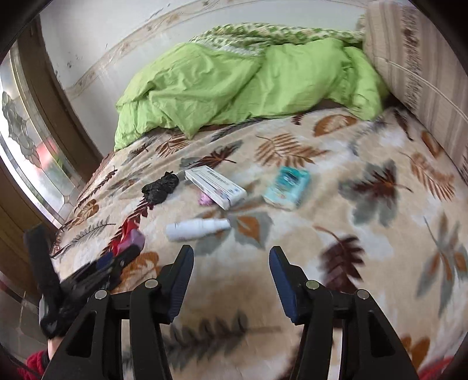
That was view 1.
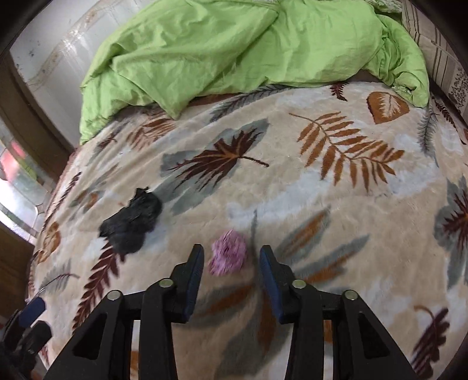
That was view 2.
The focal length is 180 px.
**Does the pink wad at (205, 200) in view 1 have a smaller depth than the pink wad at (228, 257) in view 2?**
no

